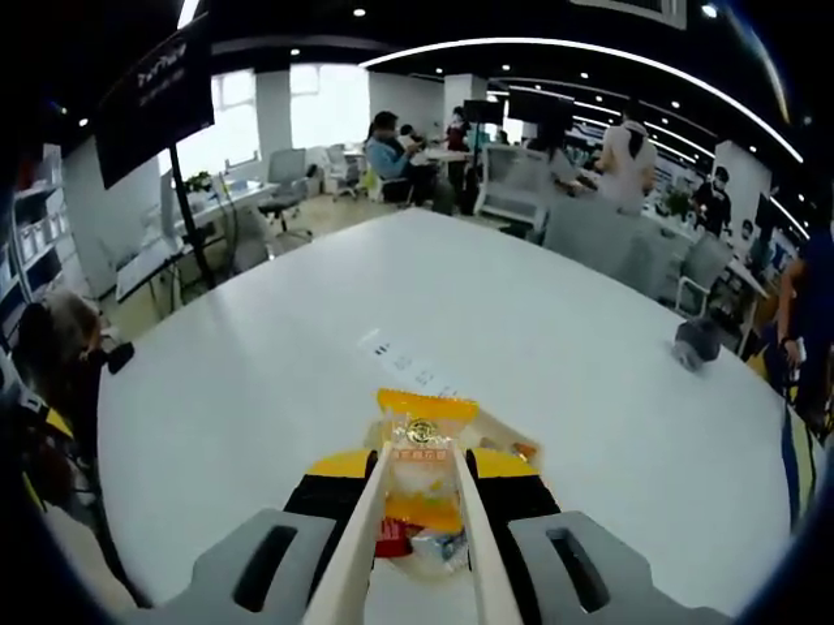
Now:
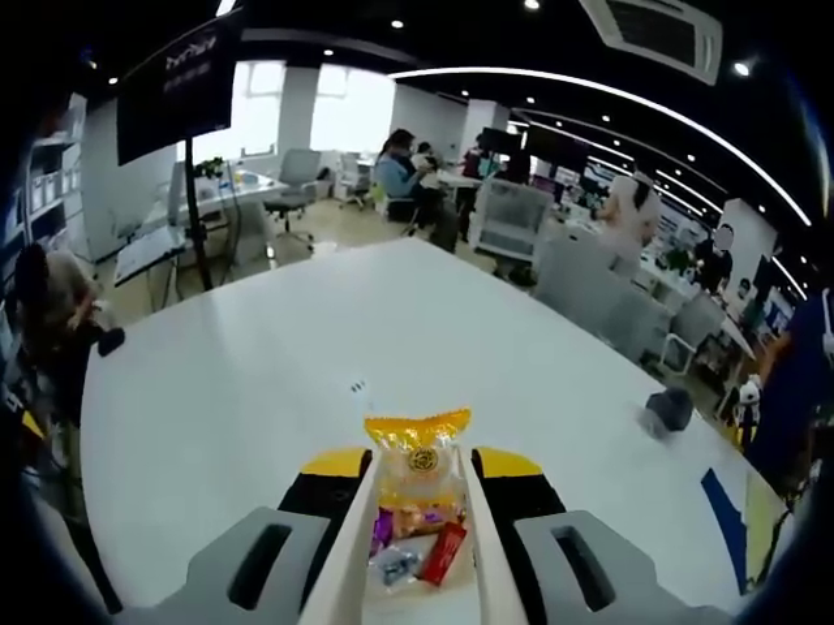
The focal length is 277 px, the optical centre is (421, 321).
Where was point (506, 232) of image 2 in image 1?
[507, 194]
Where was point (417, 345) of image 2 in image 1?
[435, 305]
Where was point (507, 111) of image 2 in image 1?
[485, 82]
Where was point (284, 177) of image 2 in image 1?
[273, 178]
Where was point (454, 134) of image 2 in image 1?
[434, 112]
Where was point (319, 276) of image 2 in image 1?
[323, 257]
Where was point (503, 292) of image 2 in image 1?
[514, 247]
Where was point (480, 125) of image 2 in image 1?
[459, 99]
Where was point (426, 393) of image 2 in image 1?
[453, 350]
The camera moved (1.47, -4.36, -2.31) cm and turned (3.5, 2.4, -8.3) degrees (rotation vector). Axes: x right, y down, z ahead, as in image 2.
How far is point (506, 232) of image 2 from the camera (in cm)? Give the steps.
In image 1: (507, 194)
Lens distortion: too large to triangulate
Estimated depth ≈ 177.2 cm
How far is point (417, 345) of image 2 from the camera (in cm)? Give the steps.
In image 1: (435, 305)
Lens distortion: small
With the camera's turn undone = (435, 305) rotated by (-3.5, -2.4, 8.3) degrees = (424, 323)
Shift in y = 323 - 345 = -22 px
Pixels from centre = 323 - 321 = 2 px
Depth = (focal length · move down - pixels from centre · move ahead) / shift = (277 · (-4.36) - 2 · (-2.31)) / (-22) = (-1207.72 - (-4.62)) / (-22) = -1203.1 / (-22) = 54.7 cm
